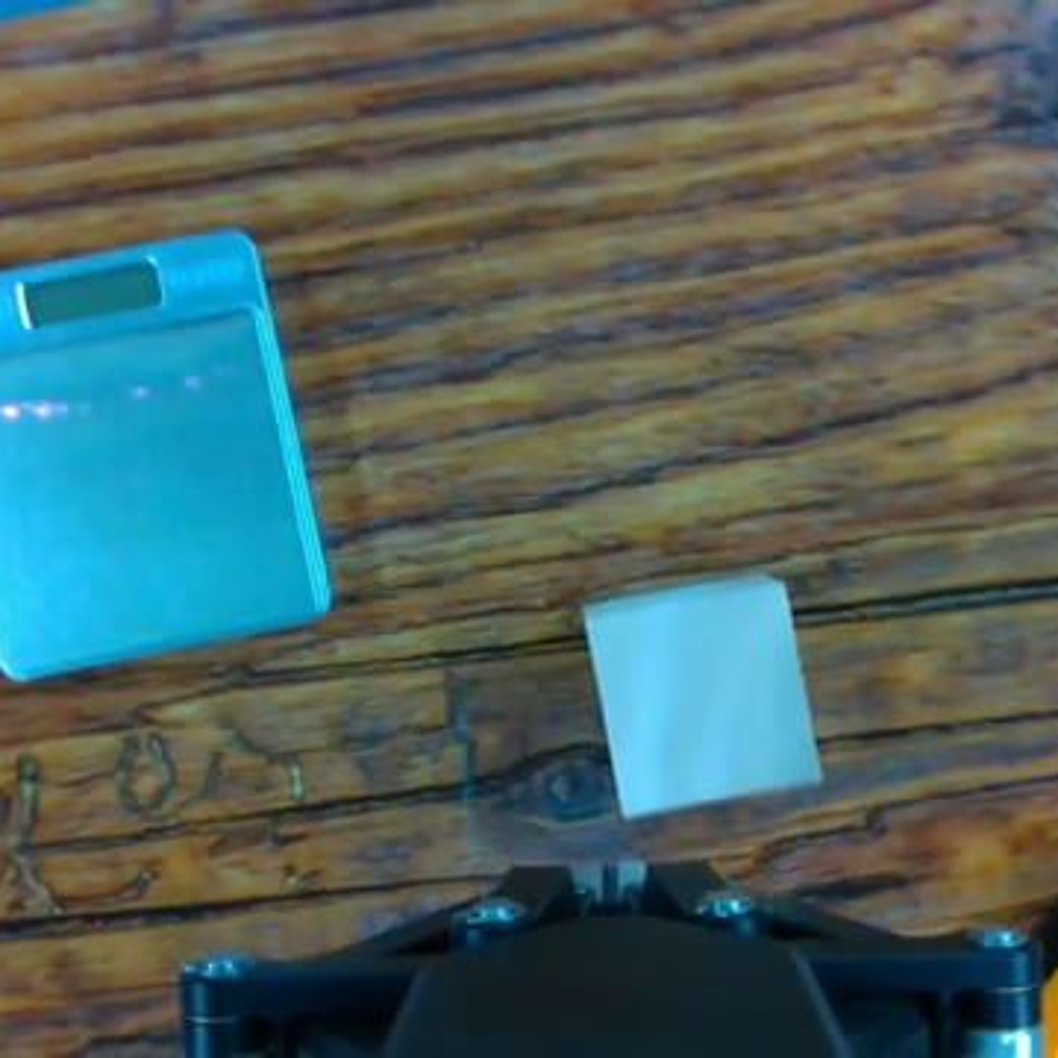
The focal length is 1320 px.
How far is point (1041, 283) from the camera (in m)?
0.44
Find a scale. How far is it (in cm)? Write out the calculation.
Position in the image: (101, 354)
Endpoints: (85, 260), (168, 648)
Apparent size = √((168 - 85)² + (648 - 260)²) = 397 px
Real size ≈ 12.5 cm
Depth = focal length · real size / apparent size = 1320 · 12.5 / 397 = 41.6 cm
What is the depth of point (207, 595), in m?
0.42
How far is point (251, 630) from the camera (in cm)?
42.3
